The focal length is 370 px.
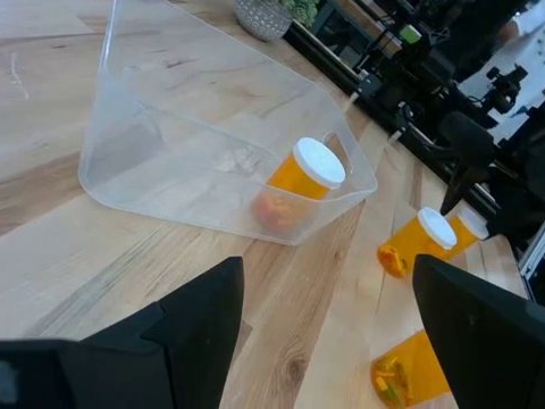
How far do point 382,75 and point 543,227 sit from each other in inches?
16.38

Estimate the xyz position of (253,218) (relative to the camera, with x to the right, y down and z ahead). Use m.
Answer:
(-0.013, 0.010, 0.266)

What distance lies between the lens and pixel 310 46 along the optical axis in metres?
0.687

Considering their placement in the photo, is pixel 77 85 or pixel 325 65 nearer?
pixel 77 85

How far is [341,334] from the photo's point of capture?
26.9cm

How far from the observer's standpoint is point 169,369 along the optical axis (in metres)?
0.062

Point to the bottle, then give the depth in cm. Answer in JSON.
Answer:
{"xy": [302, 180], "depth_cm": 26.4}

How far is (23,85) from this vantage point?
0.255 meters

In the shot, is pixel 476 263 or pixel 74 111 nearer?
pixel 74 111

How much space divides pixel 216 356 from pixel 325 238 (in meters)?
0.265

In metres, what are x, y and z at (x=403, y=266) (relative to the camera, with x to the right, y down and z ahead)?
(0.134, 0.063, 0.365)

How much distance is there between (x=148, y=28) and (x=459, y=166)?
37.5 cm

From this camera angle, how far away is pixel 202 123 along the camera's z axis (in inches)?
13.71

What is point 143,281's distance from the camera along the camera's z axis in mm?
211

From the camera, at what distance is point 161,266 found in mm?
224

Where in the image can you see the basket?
[160, 135]

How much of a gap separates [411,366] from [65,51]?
0.349 m

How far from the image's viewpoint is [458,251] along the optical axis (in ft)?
1.199

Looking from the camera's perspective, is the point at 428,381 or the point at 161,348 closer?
the point at 161,348
